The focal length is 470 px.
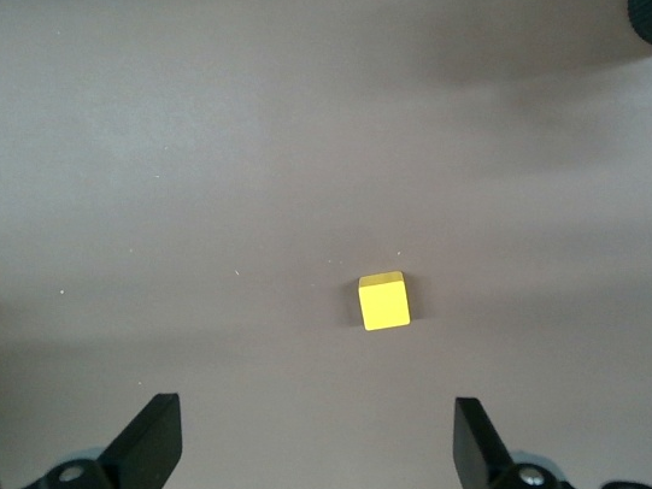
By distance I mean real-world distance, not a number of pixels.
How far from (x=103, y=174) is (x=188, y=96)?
0.448ft

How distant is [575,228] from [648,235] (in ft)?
0.270

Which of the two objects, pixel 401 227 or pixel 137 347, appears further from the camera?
pixel 137 347

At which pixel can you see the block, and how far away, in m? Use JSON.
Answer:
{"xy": [382, 302], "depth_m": 0.492}

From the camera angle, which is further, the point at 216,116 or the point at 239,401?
the point at 239,401

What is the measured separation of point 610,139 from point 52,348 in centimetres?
70.4

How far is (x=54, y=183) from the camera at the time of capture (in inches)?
22.09

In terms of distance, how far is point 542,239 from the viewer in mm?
510

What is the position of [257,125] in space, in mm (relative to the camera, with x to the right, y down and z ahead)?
(-76, -133, 524)

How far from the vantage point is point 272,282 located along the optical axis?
55.4 centimetres

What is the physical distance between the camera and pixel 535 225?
50.9 cm

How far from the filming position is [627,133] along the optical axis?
48.1 cm

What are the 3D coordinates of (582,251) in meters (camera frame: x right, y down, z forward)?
(0.290, 0.007, 0.508)

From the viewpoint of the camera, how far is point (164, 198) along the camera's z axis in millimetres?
550

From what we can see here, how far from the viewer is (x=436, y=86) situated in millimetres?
495

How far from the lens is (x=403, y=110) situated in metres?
0.503

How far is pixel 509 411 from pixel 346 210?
312 millimetres
